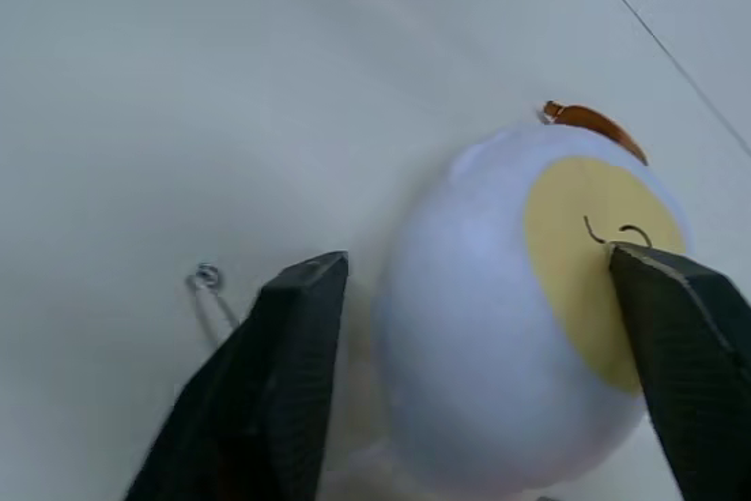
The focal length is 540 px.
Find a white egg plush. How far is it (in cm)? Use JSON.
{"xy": [509, 373], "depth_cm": 9.0}
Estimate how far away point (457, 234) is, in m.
0.10
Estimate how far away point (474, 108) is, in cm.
16.2
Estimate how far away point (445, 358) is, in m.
0.09
